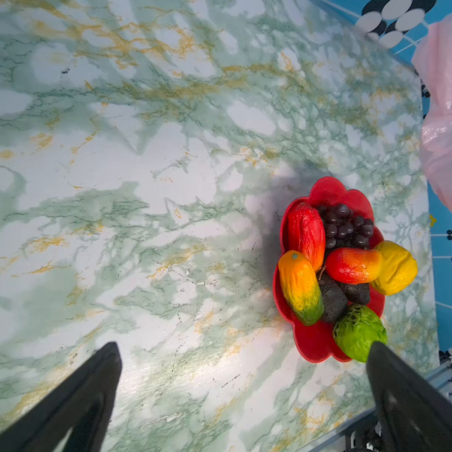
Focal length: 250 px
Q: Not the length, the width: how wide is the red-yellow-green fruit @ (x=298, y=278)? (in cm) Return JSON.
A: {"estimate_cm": 4}
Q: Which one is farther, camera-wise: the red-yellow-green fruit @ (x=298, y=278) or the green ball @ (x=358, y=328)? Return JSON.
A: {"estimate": "green ball"}
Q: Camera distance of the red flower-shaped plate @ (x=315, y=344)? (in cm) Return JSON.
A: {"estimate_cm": 36}
